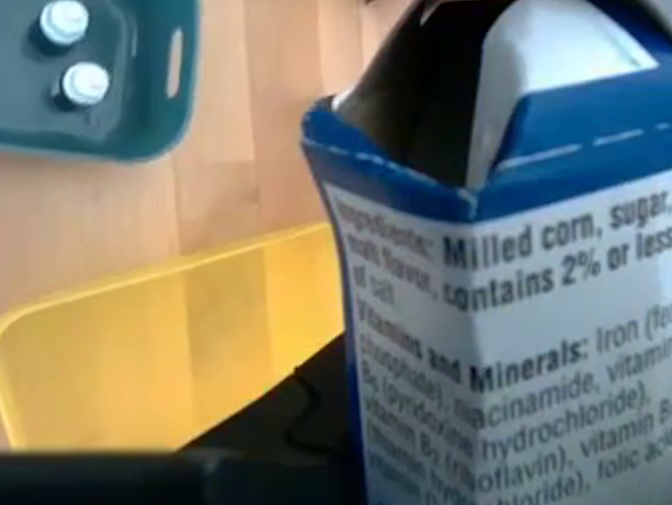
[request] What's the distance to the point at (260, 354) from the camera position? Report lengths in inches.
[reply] 15.7 in
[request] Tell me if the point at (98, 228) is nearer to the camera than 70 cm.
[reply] yes
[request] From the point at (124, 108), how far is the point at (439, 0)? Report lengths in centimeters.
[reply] 30.6 cm
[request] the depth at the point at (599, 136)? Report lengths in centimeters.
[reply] 4.8 cm
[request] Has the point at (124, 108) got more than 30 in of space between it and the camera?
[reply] no
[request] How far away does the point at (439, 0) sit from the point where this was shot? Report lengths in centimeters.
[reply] 6.6 cm
